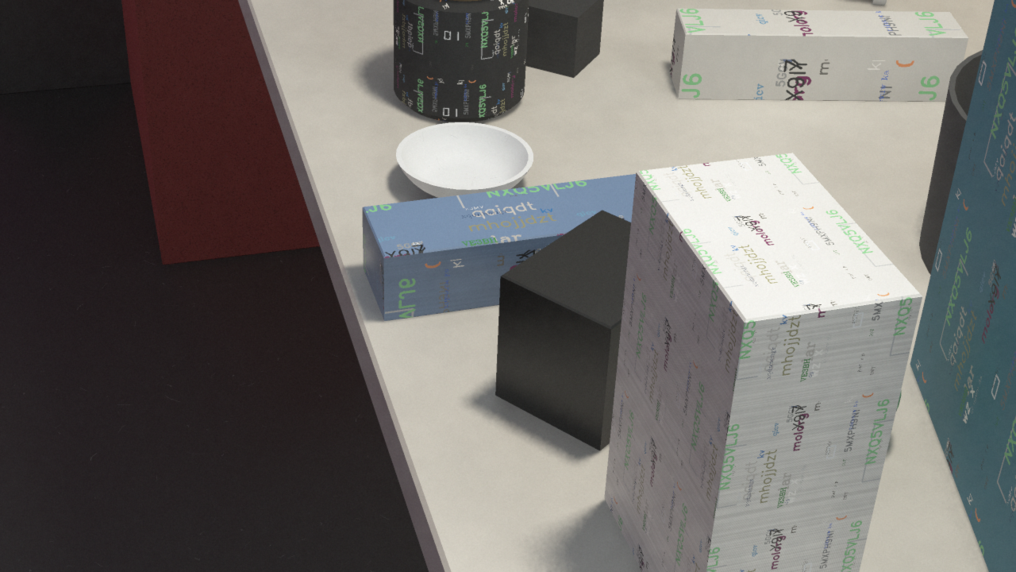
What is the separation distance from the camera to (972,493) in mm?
650

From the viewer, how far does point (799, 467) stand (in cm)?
53.3

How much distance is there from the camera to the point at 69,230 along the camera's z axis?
2.49 metres

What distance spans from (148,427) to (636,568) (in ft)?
5.13

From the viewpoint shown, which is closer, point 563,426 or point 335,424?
point 563,426

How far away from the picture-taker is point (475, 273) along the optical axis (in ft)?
2.49

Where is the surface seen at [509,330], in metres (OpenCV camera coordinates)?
(0.001, 0.020, 0.687)

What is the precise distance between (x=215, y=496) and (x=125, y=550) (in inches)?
5.52

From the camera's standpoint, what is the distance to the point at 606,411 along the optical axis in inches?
26.42

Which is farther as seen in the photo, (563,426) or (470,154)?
(470,154)

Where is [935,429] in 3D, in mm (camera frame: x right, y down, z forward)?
(197, 66, 703)

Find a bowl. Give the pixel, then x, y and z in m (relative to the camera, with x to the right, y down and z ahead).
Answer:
(463, 159), at (-0.026, -0.074, 0.890)

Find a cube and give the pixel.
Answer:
(563, 35)

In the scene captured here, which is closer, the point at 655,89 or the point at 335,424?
the point at 655,89

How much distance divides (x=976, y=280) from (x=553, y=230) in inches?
8.32

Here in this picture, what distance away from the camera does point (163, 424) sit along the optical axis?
209.3 centimetres

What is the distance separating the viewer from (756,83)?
97.1 centimetres

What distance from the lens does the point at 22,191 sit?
2588mm

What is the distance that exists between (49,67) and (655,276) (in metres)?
2.52
